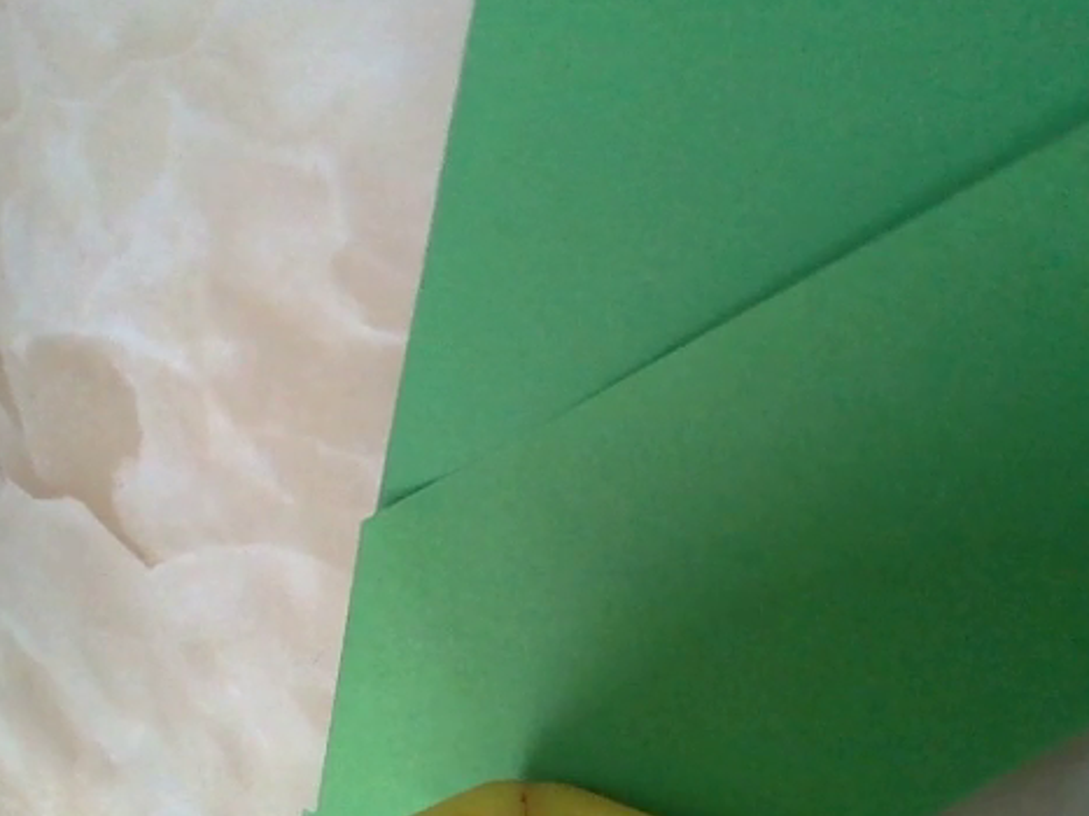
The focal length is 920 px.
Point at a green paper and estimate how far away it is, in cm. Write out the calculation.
Pixel: (924, 511)
Endpoints: (719, 326), (973, 787)
Span in pixels = √((973 − 719)² + (787 − 326)²) = 526 px
Physical span ≈ 4.0 cm
Distance from the camera = focal length × physical span / span in pixels = 920 × 4.0 / 526 = 7.0 cm
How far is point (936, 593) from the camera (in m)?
0.068
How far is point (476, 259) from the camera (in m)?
0.083
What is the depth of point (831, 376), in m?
0.068
